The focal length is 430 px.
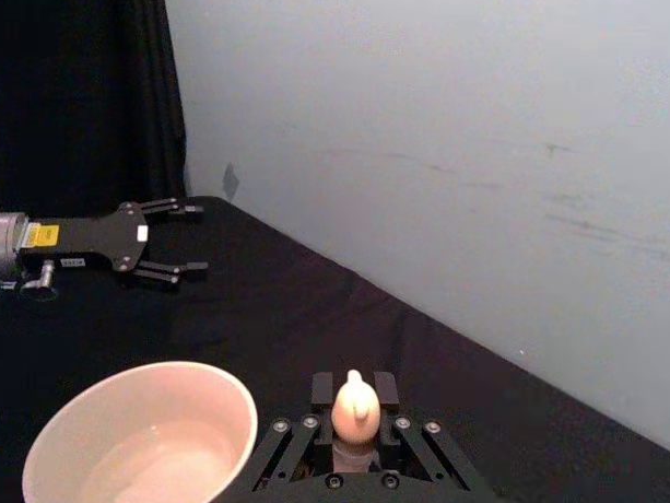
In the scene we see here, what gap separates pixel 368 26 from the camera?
485mm

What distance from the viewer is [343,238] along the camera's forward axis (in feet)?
2.048

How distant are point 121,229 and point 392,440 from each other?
0.336 m

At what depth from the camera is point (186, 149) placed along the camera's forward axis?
98.2 centimetres

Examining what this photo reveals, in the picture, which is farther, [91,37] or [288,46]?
[91,37]

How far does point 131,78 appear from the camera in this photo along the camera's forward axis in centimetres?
88.8

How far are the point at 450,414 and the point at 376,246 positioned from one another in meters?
0.252

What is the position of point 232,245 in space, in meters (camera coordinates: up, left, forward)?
(0.010, 0.165, 0.693)

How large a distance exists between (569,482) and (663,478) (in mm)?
71

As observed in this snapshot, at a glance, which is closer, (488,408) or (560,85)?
(560,85)

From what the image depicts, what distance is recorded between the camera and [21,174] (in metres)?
0.827

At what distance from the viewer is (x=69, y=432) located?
0.274 metres

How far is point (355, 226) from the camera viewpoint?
59.8cm

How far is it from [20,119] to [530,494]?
978 millimetres

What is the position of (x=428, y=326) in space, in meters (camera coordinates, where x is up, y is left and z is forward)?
(-0.086, -0.108, 0.494)

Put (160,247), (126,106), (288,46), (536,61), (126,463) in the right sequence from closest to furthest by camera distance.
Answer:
(126,463) → (536,61) → (288,46) → (160,247) → (126,106)

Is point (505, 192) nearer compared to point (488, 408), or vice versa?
point (488, 408)

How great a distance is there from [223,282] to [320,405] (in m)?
0.461

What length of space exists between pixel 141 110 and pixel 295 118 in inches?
17.83

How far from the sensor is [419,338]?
472 millimetres

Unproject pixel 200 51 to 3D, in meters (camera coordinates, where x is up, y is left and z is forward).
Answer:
(0.378, 0.255, 0.807)

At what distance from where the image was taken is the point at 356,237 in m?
0.601

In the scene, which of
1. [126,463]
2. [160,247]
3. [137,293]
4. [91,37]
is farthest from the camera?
[91,37]
